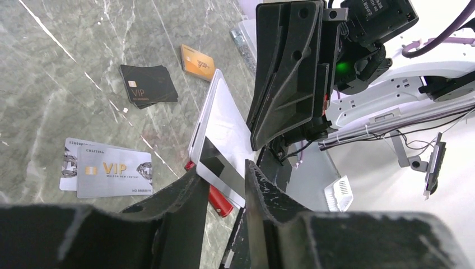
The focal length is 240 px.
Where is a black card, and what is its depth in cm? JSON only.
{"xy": [147, 80], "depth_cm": 35.1}
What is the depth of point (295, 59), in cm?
19.3
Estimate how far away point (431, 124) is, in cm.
81.6
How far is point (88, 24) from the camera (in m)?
0.304
